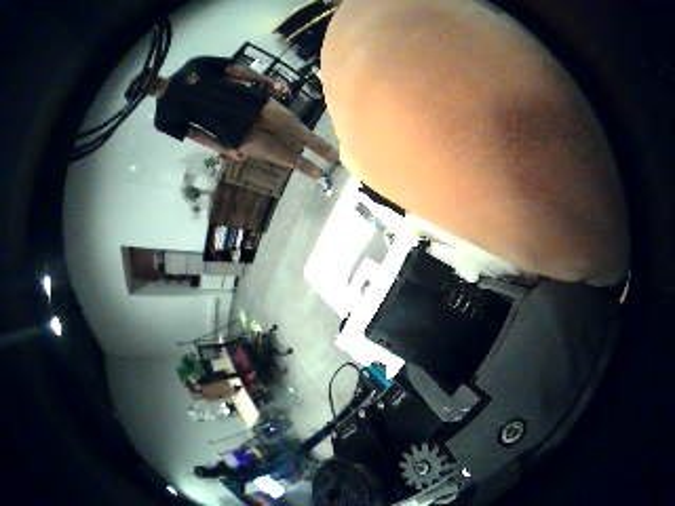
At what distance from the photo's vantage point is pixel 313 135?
1133mm

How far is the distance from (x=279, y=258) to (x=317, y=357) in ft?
4.162

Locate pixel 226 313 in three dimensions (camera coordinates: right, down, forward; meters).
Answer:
(-2.354, 1.418, 2.945)

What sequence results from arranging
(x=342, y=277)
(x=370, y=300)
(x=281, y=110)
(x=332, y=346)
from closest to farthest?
(x=370, y=300), (x=342, y=277), (x=281, y=110), (x=332, y=346)

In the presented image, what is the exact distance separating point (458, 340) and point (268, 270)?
2271mm

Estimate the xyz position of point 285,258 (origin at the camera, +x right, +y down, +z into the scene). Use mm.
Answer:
(-591, 118, 1914)

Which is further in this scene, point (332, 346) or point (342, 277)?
point (332, 346)

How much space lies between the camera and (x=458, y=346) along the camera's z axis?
0.171 meters

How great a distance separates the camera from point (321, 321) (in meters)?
1.492

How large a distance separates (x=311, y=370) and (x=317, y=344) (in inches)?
15.53

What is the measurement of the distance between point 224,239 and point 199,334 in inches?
102.59

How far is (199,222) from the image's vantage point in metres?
1.751

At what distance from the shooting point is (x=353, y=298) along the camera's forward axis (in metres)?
0.405

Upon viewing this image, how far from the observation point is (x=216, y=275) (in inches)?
88.68

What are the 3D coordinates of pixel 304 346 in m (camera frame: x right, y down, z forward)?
(-0.328, 1.107, 1.608)

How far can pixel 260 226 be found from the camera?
2168mm

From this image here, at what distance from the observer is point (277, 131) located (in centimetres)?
95.9

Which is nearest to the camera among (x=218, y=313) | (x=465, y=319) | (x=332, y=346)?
(x=465, y=319)

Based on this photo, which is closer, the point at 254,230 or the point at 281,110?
the point at 281,110

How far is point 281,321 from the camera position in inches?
74.52

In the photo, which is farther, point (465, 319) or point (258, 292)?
point (258, 292)

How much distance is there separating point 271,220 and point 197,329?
9.890 ft

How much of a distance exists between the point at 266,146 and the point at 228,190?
3.468 feet
